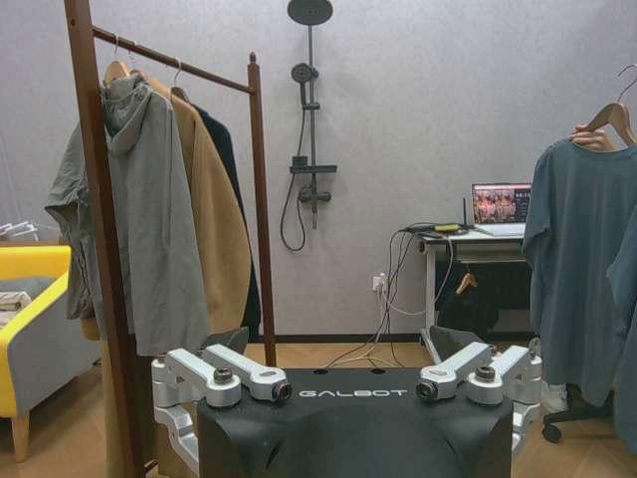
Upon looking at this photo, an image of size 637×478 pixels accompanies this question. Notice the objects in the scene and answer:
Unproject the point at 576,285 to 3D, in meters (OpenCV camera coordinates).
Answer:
(0.722, 0.116, 1.097)

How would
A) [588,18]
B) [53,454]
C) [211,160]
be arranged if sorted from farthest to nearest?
[588,18]
[53,454]
[211,160]

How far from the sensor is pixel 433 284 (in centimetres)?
215.9

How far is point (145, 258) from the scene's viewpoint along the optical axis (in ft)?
3.08

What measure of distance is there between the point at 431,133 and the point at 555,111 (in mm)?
715

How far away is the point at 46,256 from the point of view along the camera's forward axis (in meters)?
1.97

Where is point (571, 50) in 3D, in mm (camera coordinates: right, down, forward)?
(1408, -1087, 2178)

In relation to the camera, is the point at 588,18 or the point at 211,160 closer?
the point at 211,160

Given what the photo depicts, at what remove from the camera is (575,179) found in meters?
1.02

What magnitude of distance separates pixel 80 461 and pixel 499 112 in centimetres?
264.5

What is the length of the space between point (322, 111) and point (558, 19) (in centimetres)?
139.6

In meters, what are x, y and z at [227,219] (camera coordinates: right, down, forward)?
(-0.231, -0.061, 0.975)

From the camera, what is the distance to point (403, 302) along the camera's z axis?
8.029 feet

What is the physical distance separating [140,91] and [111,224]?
0.33 metres

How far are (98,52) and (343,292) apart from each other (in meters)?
2.06

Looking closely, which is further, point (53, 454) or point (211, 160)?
point (53, 454)

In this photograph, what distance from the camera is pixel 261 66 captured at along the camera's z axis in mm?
2260

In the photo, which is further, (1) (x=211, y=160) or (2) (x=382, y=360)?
(2) (x=382, y=360)

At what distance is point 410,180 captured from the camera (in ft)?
7.65

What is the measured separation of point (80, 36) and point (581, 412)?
2066mm

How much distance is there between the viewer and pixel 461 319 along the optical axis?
188.6 cm

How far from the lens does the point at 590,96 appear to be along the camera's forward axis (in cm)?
221.0

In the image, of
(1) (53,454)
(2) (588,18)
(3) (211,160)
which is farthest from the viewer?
(2) (588,18)
